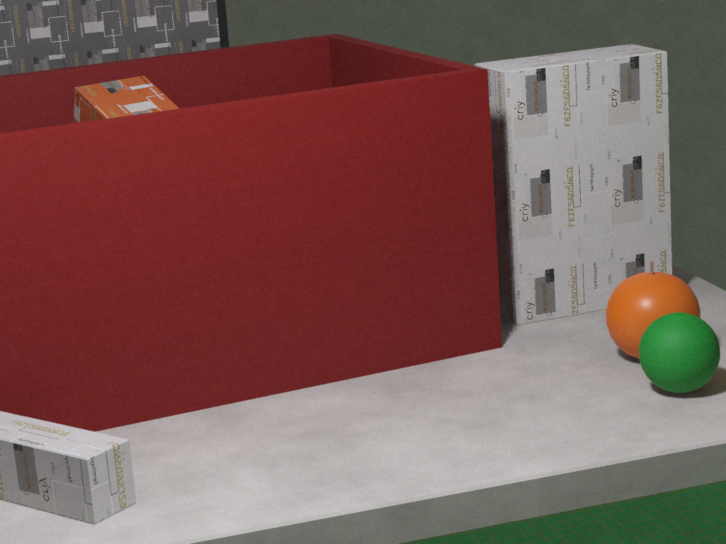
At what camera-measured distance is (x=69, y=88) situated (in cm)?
141.7

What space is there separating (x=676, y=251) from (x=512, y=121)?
9.569 ft

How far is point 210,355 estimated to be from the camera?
1.211 m

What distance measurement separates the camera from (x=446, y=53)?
166.52 inches

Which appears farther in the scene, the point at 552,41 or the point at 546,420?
the point at 552,41

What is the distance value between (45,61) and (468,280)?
1.840 feet

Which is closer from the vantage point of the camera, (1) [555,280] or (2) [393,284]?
(2) [393,284]

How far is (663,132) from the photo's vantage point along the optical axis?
4.471ft

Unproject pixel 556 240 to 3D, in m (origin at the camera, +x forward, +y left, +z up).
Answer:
(1.352, -0.157, 0.026)

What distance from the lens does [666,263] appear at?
4.567 feet

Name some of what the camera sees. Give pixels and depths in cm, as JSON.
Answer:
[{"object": "box", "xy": [578, 176], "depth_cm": 134.6}]

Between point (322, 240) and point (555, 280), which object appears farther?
point (555, 280)

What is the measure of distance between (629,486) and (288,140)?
34.7 centimetres

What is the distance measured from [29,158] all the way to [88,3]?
53.1cm

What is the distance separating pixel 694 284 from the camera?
1436 millimetres

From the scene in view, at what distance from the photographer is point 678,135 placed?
4072 millimetres

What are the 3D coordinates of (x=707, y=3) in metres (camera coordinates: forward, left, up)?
(3.960, -0.819, 0.638)

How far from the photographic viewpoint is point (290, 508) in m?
1.032
